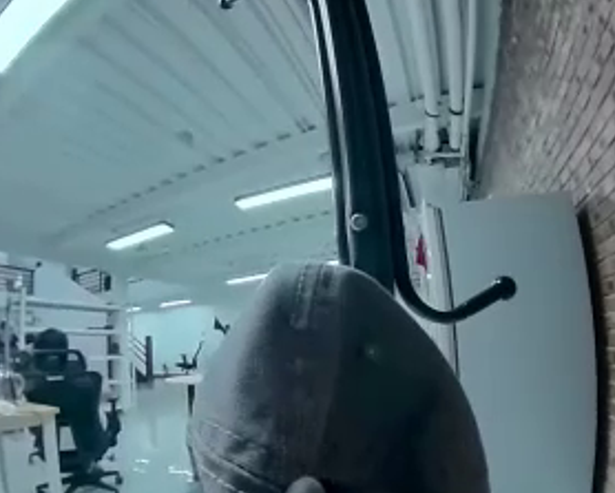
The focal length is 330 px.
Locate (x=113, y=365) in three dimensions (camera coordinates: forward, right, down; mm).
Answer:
(3835, -2604, 1550)

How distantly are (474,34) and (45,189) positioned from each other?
4101 mm

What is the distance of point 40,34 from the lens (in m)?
1.386

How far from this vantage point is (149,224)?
386.8 cm

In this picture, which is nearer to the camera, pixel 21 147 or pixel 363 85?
pixel 363 85

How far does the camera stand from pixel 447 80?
2278 mm

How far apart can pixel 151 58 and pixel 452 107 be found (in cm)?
211.9

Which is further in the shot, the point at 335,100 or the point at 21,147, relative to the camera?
the point at 21,147

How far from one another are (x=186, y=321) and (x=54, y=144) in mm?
2580

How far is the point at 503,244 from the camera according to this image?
110.8 centimetres

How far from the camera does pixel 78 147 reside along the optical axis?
8.830 feet

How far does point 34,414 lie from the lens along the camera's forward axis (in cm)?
117.4

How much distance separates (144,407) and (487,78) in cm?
505.6

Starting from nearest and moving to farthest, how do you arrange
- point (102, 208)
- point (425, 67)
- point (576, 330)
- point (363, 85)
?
point (363, 85) < point (576, 330) < point (425, 67) < point (102, 208)

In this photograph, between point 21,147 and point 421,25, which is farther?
point 21,147

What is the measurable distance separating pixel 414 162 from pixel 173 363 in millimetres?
3759

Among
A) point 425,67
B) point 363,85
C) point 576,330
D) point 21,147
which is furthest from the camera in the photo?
point 21,147

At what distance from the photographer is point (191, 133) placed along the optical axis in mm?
2934

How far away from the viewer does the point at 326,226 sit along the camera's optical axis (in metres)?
4.199

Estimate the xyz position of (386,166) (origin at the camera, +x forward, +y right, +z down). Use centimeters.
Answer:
(23.9, 5.6, -5.7)

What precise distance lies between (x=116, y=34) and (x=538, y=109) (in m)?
2.402

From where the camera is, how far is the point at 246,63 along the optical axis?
2.303m

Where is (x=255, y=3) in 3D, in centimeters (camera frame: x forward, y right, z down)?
(185.3, -28.1, -149.5)
